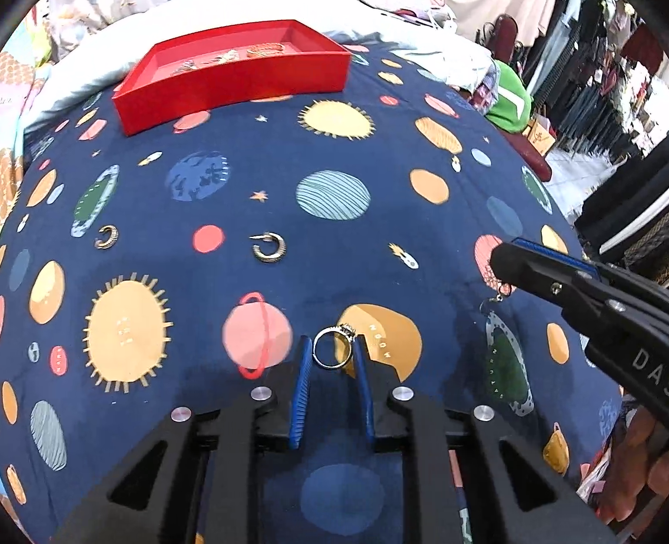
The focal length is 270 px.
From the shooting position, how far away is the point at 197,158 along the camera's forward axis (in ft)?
0.578

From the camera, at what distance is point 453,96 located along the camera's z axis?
314 millimetres

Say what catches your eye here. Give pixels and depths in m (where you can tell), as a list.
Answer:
- silver ring [331, 349]
- red tray [245, 78]: 0.194 m

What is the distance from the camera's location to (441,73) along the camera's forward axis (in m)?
0.459

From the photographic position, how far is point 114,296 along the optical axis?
0.121m

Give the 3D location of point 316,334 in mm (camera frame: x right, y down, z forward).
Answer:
(-9, 32, 134)

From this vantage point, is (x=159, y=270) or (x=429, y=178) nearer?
(x=159, y=270)

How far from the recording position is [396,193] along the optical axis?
0.186 m

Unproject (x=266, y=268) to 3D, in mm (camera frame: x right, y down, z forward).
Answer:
(-38, -2, 146)

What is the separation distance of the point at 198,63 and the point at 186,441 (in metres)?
0.447

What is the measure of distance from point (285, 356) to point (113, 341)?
0.104m

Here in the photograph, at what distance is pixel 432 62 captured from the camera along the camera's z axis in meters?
0.443

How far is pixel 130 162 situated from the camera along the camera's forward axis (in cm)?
16.8

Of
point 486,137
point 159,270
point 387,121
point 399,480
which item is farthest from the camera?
point 486,137

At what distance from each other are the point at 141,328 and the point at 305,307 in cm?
9.5

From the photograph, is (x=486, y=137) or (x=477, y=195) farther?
(x=486, y=137)

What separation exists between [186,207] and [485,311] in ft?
0.688

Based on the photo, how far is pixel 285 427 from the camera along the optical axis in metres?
0.067
